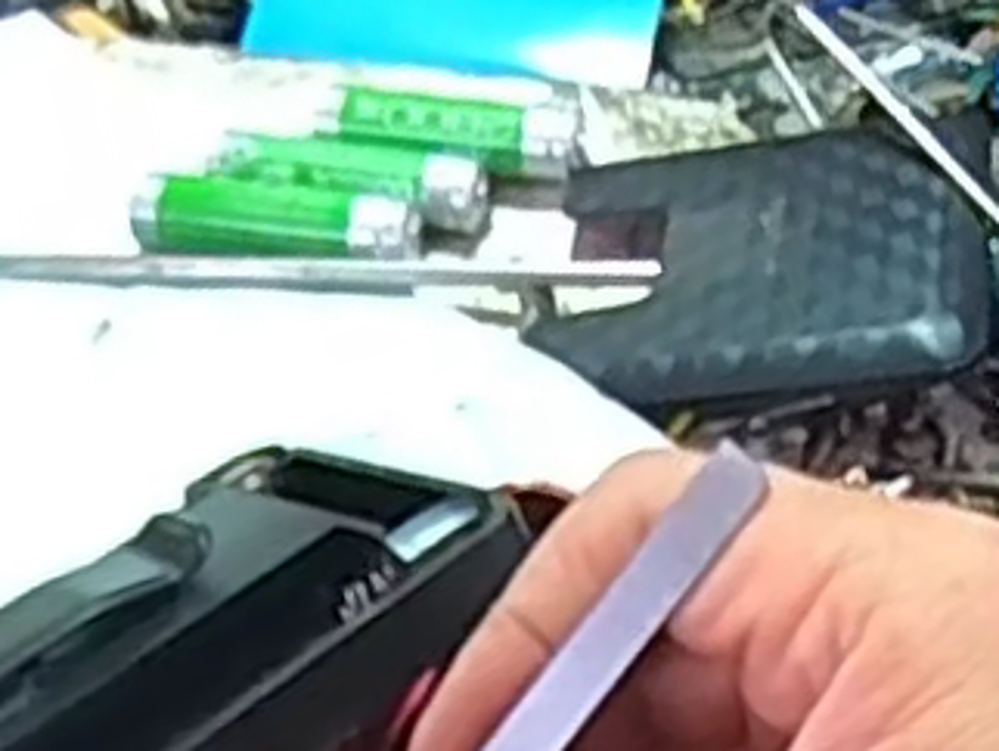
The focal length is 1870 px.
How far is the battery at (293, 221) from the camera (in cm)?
43.2
